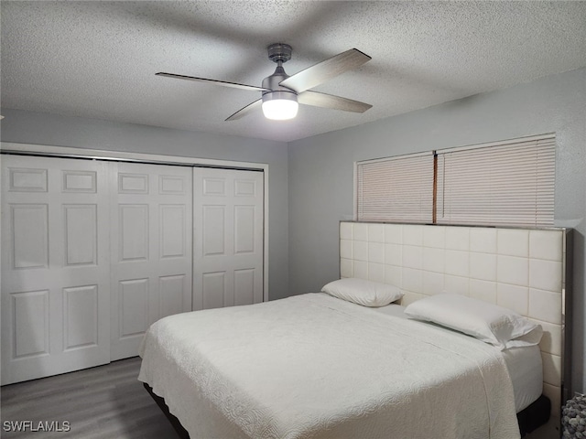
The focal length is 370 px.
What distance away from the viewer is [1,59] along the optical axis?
2160mm

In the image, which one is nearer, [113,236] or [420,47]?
[420,47]

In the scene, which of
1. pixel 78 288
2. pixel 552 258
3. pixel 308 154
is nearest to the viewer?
pixel 552 258

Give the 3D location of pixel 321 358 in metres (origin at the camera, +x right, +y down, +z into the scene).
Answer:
(0.16, 0.77, 2.04)

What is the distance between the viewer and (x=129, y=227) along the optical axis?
385 cm

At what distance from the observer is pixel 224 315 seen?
284cm

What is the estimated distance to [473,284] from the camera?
110 inches

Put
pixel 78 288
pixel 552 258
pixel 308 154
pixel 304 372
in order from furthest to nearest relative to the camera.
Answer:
pixel 308 154
pixel 78 288
pixel 552 258
pixel 304 372

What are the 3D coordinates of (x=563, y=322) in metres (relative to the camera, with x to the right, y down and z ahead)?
(1.69, 0.64, 2.30)

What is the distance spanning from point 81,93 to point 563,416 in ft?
12.8

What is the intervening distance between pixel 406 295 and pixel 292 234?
1.90m

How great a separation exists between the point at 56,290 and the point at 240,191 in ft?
7.08

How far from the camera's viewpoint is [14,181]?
3.27 meters

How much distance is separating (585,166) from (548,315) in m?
0.96

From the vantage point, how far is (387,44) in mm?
1994

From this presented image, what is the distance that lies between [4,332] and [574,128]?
4.70 metres

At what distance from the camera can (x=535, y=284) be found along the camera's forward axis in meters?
2.44

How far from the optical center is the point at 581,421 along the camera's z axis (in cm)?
200

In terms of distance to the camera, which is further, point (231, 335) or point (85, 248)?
point (85, 248)

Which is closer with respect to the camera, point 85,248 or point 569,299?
point 569,299

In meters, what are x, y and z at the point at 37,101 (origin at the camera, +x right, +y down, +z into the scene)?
(-2.11, -0.97, 3.04)

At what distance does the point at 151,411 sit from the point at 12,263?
1.83 meters

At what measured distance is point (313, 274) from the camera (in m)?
4.49
